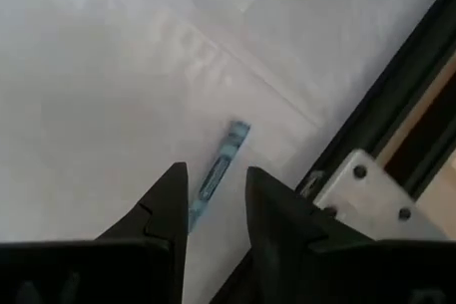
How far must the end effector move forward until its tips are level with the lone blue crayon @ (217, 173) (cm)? ~6.5 centimetres.
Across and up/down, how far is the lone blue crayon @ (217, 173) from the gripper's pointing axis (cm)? Right 0.5 centimetres; down 3.3 centimetres.
